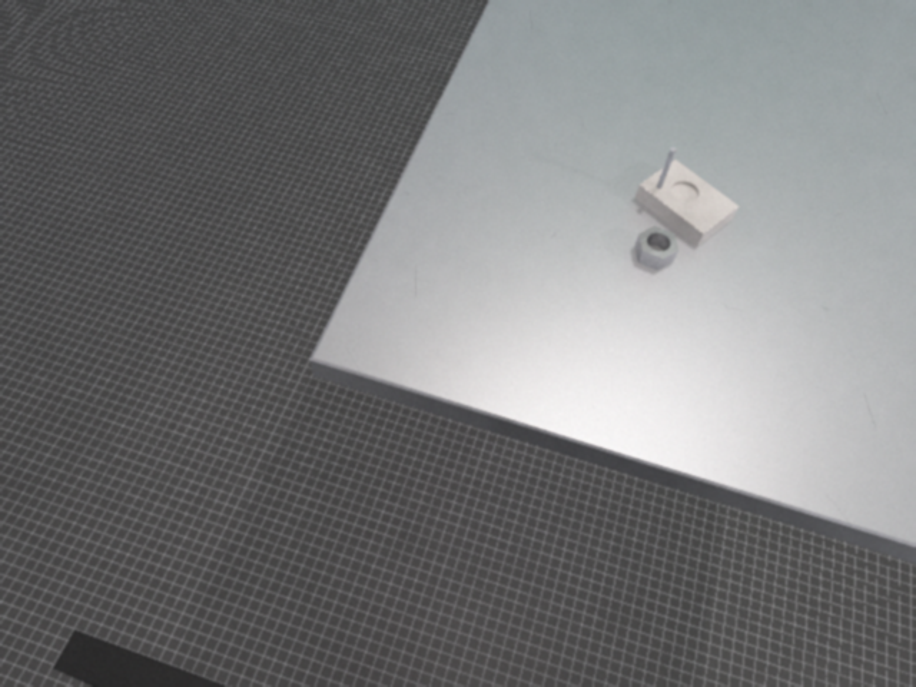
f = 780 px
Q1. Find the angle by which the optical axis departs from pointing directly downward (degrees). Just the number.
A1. 32

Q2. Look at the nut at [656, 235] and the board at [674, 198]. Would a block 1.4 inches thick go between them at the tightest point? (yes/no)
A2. no

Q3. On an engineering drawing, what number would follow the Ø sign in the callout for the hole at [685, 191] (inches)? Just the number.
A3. 1.0

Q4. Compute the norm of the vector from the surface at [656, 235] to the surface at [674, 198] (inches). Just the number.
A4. 1.8

